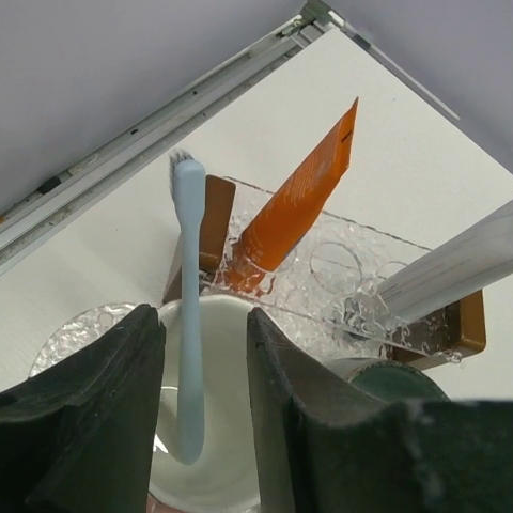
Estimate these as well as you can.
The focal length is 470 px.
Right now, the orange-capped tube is ten centimetres from the gripper tips.
